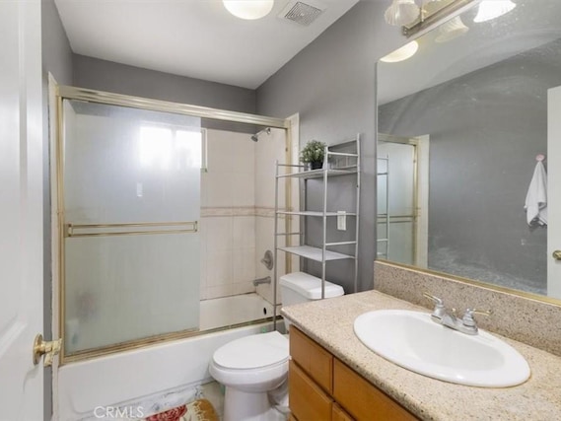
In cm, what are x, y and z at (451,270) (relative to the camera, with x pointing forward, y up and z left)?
(114, -24, -69)

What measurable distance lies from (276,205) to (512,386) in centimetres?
164

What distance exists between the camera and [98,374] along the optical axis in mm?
1674

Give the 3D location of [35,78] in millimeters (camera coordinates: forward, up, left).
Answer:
(675, 320, 594)

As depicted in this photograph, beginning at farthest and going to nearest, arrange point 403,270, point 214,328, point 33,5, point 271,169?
point 271,169 > point 214,328 > point 403,270 > point 33,5

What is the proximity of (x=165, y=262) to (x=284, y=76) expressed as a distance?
1.78m

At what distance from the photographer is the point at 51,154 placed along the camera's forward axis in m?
1.58

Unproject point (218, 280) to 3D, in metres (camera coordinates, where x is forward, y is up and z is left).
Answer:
(2.86, -0.71, 0.63)

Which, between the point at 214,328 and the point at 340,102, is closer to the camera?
the point at 340,102

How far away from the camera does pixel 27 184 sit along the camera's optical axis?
0.61 metres

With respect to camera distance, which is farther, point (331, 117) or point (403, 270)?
point (331, 117)

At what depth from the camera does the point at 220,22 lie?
1817mm

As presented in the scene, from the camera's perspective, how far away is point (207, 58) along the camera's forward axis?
89.9 inches

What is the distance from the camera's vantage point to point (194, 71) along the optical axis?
98.6 inches

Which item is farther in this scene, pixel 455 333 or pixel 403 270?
pixel 403 270

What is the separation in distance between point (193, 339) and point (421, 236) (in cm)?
160

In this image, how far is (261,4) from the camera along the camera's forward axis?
4.63 feet

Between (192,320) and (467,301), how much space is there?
5.76ft

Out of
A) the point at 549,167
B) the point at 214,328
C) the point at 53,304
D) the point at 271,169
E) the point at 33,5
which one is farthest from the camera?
the point at 271,169

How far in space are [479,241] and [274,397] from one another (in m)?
1.38

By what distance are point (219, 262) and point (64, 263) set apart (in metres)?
1.38

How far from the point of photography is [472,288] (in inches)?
40.7

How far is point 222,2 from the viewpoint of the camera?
166 centimetres
